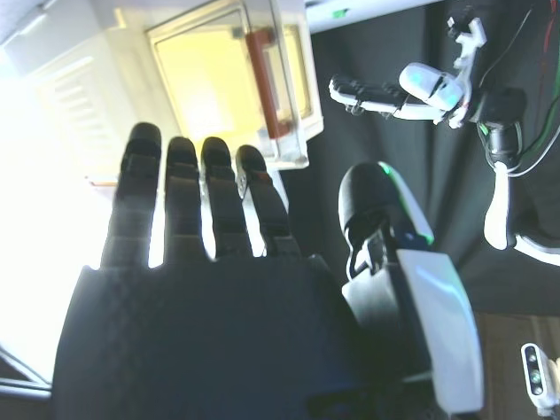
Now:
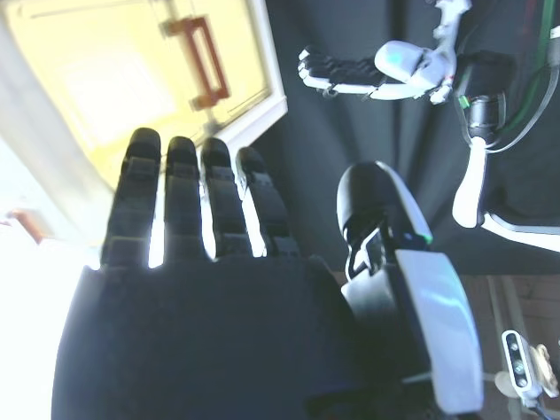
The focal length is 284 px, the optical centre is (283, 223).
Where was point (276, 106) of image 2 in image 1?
[315, 124]
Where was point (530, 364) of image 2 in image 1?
[547, 375]
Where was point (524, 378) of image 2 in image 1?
[539, 387]
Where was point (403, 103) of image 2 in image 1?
[436, 132]
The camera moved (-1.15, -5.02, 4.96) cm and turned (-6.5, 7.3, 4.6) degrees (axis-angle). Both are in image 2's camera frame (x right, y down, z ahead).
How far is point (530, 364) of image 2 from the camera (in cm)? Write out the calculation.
Match in image 1: (547, 375)
Lens distortion: too large to triangulate
Depth ≈ 31.1 cm
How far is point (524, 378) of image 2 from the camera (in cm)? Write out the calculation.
Match in image 1: (539, 387)
Lens distortion: too large to triangulate
Depth ≈ 30.5 cm
